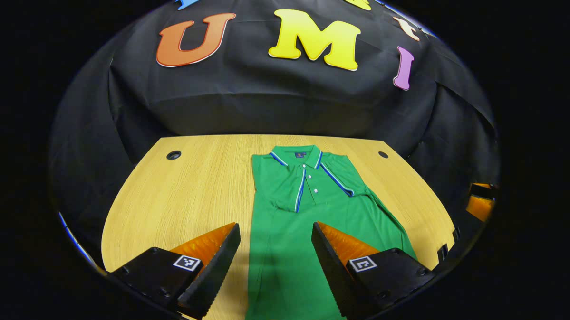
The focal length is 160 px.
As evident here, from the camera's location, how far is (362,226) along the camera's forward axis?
272 mm

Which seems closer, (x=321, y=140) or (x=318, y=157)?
(x=318, y=157)

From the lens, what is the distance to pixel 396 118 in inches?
24.68

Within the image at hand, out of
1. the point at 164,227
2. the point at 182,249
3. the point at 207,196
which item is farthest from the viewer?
the point at 207,196

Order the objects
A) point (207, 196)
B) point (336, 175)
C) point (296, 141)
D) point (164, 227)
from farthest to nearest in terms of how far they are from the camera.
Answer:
point (296, 141)
point (336, 175)
point (207, 196)
point (164, 227)

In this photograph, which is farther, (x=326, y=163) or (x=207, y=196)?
(x=326, y=163)

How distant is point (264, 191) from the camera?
1.083 ft

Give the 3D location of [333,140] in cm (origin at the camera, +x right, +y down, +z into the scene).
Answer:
(20.5, -9.4, 62.1)

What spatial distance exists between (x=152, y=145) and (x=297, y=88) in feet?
2.118

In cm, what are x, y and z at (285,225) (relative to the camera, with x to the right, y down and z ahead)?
(0.3, 14.2, 26.4)

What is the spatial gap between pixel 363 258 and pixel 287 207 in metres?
0.239

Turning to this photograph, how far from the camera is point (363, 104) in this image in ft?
1.822

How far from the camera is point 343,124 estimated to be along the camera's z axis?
2.021 ft

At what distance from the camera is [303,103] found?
0.527 metres

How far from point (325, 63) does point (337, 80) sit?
0.087 meters

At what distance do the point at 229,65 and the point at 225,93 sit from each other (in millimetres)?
115

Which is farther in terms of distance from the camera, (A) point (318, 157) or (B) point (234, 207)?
(A) point (318, 157)

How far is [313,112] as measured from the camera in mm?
558

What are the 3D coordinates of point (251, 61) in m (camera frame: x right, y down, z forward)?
(-0.105, -0.371, 0.392)

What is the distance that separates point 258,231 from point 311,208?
12.3 centimetres

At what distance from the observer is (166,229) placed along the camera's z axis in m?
0.206

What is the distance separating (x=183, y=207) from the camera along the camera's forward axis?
0.262 m

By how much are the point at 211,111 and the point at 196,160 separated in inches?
8.67
